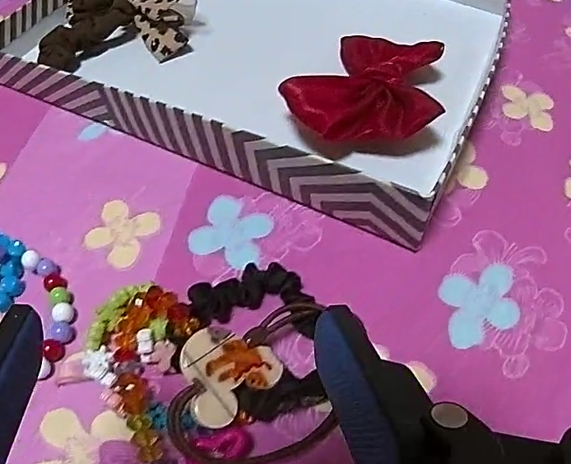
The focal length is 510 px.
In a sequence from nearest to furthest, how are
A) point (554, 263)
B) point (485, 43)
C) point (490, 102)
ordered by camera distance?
point (554, 263) < point (490, 102) < point (485, 43)

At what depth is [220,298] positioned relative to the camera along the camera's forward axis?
199 mm

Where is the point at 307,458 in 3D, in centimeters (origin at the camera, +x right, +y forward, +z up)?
(1.1, 17.0, -8.1)

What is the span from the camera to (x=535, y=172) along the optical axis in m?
0.242

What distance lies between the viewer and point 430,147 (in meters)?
0.255

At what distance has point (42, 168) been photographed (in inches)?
10.51

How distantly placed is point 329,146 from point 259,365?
0.416 ft

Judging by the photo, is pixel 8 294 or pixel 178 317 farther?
pixel 8 294

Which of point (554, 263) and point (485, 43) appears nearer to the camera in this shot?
point (554, 263)

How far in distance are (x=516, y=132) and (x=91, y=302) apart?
0.778 ft

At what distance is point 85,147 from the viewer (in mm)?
274

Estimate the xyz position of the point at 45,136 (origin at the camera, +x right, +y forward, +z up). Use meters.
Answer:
(-0.146, 0.284, 0.058)

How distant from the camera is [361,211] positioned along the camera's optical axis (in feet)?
0.709

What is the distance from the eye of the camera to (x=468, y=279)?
0.210 m

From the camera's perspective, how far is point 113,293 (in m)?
0.203

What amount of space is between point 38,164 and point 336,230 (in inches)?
6.87

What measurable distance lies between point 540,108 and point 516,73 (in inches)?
1.30

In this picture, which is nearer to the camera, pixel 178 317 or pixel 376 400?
pixel 376 400

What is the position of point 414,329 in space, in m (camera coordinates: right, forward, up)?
(0.053, 0.199, -0.039)

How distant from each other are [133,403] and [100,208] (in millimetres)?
112

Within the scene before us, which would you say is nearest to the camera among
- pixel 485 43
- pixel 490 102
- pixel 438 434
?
pixel 438 434

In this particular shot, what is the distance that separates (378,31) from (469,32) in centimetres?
6.5

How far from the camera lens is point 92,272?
222 mm
